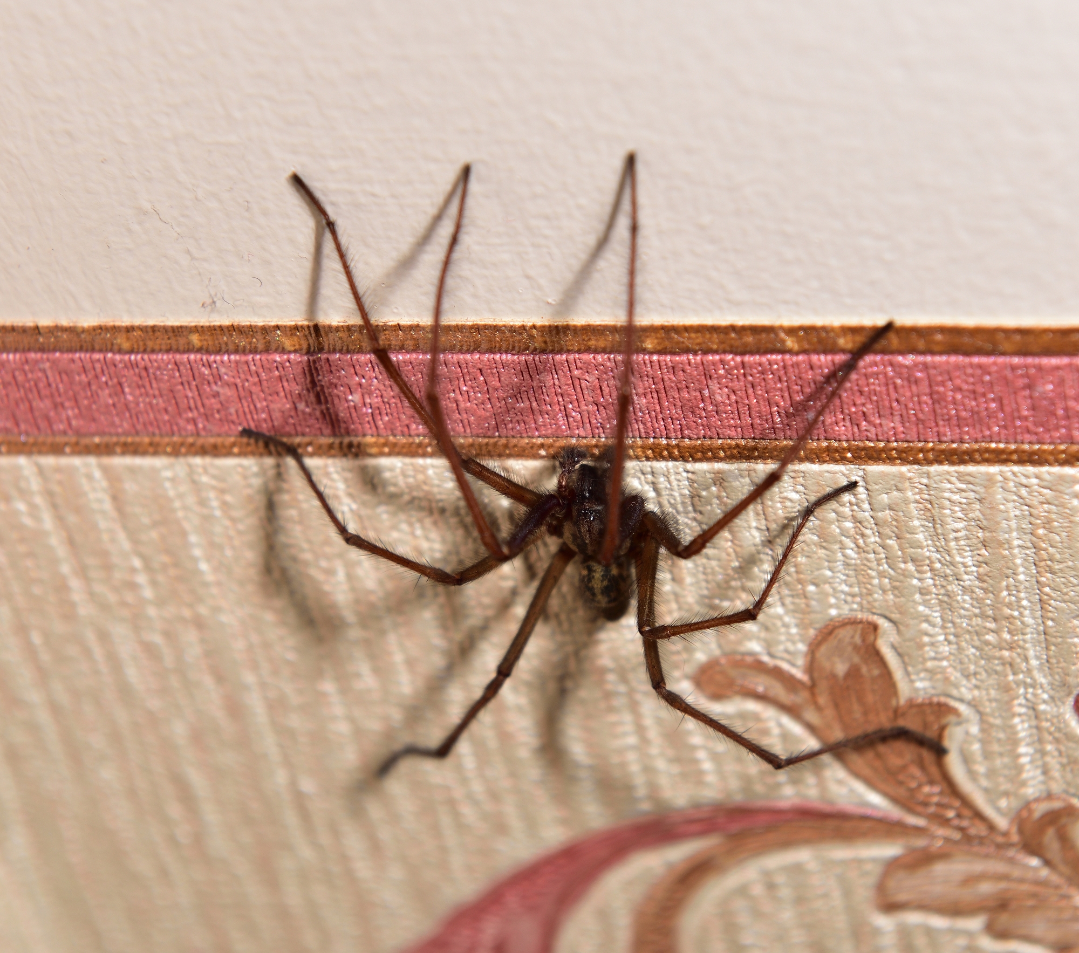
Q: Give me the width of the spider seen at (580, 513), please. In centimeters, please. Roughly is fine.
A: 5
